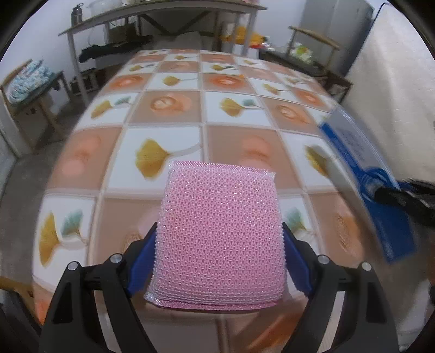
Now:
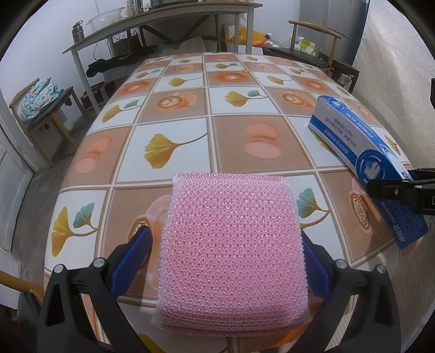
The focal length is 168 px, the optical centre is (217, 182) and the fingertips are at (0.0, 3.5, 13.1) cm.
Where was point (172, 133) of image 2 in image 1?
[164, 140]
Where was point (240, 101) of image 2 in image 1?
[235, 111]
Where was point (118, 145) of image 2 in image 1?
[107, 148]
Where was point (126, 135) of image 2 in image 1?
[116, 137]
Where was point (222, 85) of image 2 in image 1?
[217, 89]
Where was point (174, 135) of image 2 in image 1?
[166, 142]
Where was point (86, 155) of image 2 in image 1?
[74, 156]
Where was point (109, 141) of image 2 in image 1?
[98, 143]
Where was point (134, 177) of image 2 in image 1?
[125, 185]
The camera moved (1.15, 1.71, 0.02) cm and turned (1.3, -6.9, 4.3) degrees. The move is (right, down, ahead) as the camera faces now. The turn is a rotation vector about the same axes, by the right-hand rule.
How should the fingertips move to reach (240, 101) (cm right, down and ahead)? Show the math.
Match in image 1: (235, 111)
Lens distortion: too large to triangulate
Depth by eye ≈ 22.1 cm
Right of the camera ≈ 3.3 cm
Down from the camera ≈ -11.7 cm
From the fingertips = (right, down, depth) − fingertips = (3.3, -11.7, 22.1) − (0.0, 3.5, 13.1) = (3.3, -15.2, 9.0) cm
Would closing now pinch that exact spot? no
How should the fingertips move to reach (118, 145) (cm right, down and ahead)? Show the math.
Match in image 1: (107, 148)
Lens distortion: too large to triangulate
Depth by eye ≈ 16.8 cm
Right of the camera ≈ -11.6 cm
Down from the camera ≈ -4.4 cm
From the fingertips = (right, down, depth) − fingertips = (-11.6, -4.4, 16.8) − (0.0, 3.5, 13.1) = (-11.6, -7.9, 3.7) cm
Would closing now pinch that exact spot? no
